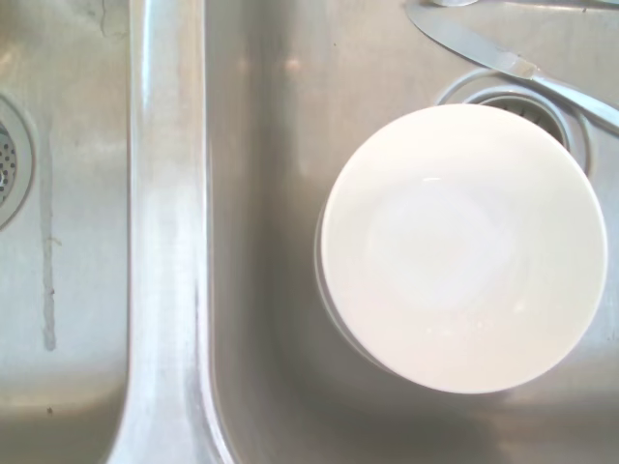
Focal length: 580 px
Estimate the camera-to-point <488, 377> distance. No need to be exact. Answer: Around 32 centimeters
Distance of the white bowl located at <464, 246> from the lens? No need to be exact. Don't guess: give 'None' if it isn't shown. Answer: Around 35 centimeters
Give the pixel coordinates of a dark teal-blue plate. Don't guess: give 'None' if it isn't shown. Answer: None
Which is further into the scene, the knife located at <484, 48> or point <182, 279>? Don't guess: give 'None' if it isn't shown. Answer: The knife located at <484, 48>
